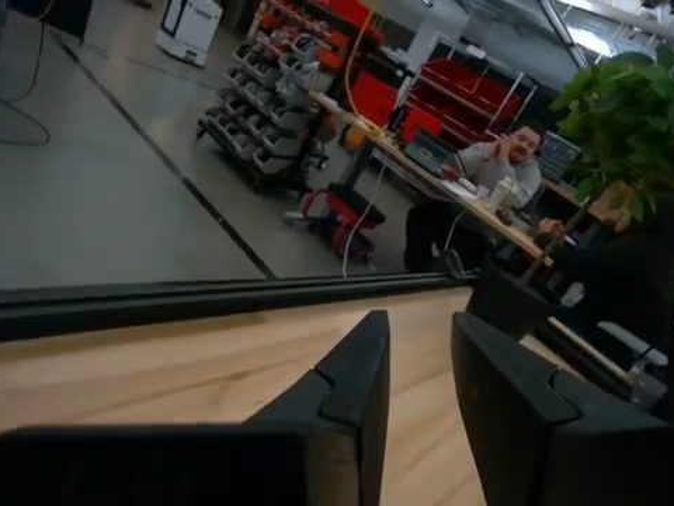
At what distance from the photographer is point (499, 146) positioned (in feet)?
9.09

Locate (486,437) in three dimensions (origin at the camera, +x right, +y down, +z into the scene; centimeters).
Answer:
(2.7, 3.4, 8.0)

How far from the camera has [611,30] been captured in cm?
455.8

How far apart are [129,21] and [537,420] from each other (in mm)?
6518

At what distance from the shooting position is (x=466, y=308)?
65.0cm

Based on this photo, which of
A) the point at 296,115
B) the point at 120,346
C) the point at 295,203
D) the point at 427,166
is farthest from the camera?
the point at 295,203

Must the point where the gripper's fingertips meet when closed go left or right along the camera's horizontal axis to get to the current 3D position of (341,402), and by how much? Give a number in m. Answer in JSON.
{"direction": "left", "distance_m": 0.020}

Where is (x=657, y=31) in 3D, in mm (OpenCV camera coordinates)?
(3254, -2247, 4300)

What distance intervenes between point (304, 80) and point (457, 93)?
2.76 meters

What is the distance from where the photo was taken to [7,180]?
2021 mm

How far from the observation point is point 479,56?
16.640ft

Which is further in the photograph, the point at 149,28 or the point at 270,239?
the point at 149,28

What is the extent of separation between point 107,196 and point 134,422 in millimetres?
2282

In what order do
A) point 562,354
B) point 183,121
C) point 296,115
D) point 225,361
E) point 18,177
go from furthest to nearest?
point 183,121 → point 296,115 → point 18,177 → point 562,354 → point 225,361

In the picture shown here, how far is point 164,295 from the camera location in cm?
36.7

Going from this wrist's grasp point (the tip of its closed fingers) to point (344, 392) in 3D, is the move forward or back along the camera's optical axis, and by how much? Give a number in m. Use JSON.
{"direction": "back", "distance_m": 0.041}

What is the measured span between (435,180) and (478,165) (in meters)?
0.59

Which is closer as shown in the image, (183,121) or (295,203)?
(295,203)

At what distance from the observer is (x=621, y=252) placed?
1827 millimetres

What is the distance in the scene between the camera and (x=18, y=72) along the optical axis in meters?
3.09

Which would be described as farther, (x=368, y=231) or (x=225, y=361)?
(x=368, y=231)

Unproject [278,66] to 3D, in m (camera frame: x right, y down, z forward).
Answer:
(-0.403, -1.318, 3.280)

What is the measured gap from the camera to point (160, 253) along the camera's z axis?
209.4 centimetres

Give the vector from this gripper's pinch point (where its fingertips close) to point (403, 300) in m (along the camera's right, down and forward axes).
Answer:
(0.073, 0.045, 0.514)

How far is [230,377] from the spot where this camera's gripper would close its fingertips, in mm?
267

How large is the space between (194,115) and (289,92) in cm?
145.6

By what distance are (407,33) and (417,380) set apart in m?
5.54
